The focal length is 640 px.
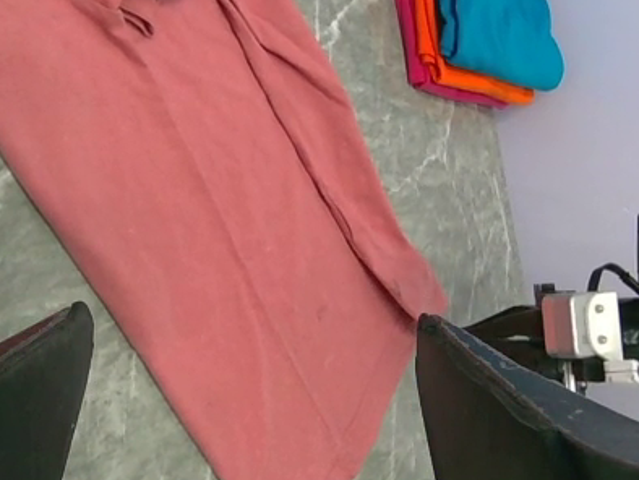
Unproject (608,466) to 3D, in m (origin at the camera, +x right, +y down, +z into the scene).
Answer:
(0.029, 0.023, 0.066)

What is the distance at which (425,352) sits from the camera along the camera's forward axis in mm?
141

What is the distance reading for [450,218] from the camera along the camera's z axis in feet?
2.356

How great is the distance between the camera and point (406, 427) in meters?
0.570

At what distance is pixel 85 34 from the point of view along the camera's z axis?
35.6 centimetres

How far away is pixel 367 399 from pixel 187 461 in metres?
0.193

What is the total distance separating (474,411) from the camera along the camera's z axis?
106mm

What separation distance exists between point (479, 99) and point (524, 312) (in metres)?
0.382

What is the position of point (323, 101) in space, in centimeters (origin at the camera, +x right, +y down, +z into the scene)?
(0.3, -11.2, 51.8)

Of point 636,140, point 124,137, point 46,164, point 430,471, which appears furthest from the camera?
point 636,140

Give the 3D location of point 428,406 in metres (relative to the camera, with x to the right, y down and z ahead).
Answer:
(0.023, 0.036, 0.137)

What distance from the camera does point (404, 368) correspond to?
583 mm

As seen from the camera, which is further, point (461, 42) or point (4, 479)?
point (461, 42)

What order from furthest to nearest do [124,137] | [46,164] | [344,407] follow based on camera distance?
[344,407] > [124,137] > [46,164]

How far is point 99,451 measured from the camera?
1.075 feet

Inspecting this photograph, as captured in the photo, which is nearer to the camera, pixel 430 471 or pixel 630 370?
pixel 630 370

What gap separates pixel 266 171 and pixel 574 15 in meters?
0.578

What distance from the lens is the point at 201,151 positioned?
423mm

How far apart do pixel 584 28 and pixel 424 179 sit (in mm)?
346

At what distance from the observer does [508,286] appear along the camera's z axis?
823 millimetres

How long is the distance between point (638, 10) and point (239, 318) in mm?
670

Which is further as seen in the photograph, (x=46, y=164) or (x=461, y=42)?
(x=461, y=42)

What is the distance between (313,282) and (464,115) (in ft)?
1.318
